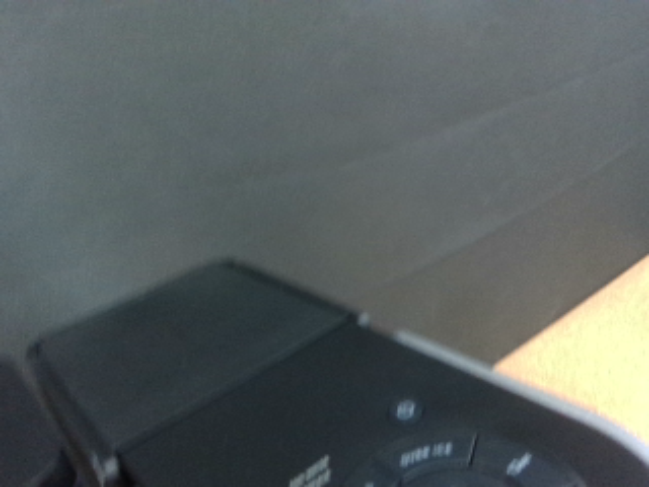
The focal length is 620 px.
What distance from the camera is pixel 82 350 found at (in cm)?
29.0

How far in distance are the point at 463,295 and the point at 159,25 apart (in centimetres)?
38.3

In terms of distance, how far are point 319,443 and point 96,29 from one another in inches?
11.62

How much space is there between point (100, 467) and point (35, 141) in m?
0.237

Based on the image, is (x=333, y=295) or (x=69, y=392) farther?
(x=333, y=295)

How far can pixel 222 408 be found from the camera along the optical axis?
0.741 ft

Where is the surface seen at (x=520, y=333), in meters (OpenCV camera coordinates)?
(0.213, 0.104, 0.716)

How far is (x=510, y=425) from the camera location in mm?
189

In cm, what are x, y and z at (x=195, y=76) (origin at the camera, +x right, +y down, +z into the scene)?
(-9.3, -11.1, 41.6)

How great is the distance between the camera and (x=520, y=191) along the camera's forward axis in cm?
62.6

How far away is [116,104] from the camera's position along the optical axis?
398 mm

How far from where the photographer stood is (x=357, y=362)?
9.27 inches

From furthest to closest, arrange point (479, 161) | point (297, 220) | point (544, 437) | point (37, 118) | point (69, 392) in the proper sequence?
1. point (479, 161)
2. point (297, 220)
3. point (37, 118)
4. point (69, 392)
5. point (544, 437)

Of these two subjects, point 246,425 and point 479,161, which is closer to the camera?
point 246,425

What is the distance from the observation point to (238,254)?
48.6 centimetres

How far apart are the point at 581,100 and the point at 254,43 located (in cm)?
37.3

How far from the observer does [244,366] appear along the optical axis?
25.0cm

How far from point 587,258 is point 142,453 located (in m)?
0.656

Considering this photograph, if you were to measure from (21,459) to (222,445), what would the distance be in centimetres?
7.5

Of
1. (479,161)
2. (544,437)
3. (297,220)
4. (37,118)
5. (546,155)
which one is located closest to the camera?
(544,437)

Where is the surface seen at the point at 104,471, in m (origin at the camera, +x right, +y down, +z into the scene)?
(-0.077, 0.077, 0.210)

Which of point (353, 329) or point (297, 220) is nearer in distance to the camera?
point (353, 329)

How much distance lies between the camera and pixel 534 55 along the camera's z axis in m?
0.574
